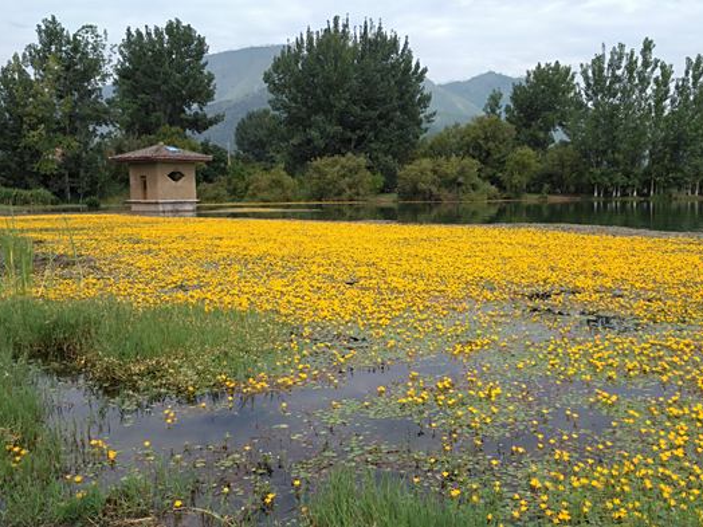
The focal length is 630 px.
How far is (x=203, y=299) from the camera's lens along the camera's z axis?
915 centimetres

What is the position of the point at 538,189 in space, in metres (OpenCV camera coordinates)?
(18.91, -7.45, 62.82)

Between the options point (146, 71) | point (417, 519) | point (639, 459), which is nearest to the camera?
point (417, 519)

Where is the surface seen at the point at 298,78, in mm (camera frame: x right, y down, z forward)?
(-4882, -17169, 58531)

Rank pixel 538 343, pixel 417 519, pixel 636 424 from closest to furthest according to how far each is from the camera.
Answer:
pixel 417 519
pixel 636 424
pixel 538 343

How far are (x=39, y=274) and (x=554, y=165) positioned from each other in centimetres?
5633

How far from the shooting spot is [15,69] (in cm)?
4527

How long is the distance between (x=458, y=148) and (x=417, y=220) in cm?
3336

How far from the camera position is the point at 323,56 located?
58.3 m

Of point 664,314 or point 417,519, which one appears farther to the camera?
point 664,314

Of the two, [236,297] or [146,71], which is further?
[146,71]

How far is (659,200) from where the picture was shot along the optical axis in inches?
2270

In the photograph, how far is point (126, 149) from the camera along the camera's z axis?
163 feet

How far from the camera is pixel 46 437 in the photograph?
465 centimetres

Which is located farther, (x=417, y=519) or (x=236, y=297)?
(x=236, y=297)

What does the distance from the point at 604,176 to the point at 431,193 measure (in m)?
18.8

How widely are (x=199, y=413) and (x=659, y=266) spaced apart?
33.7 feet

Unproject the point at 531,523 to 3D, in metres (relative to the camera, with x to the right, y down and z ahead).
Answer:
(1.04, 1.50, 3.58)

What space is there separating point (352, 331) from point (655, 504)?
4.53 m

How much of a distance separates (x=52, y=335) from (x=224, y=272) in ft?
15.7

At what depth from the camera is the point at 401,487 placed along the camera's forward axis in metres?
3.95

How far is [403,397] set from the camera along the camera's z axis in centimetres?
565

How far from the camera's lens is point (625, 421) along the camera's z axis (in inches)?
196
